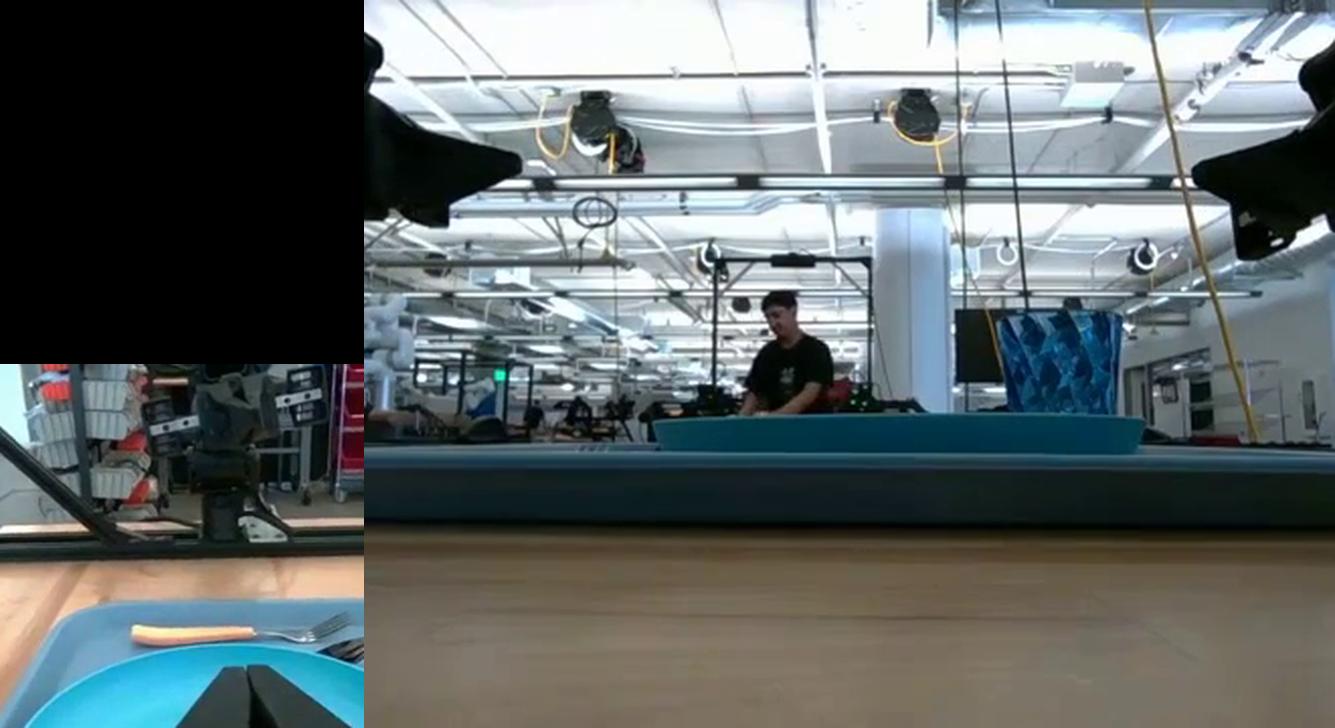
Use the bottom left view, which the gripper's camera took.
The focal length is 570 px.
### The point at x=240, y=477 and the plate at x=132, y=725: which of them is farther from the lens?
point at x=240, y=477

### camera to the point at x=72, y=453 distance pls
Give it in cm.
277.3

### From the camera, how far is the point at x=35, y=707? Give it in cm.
39.7

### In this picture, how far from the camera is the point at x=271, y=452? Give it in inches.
184.1

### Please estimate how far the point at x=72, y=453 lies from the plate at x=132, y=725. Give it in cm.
251.1

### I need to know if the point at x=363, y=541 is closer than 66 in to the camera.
yes

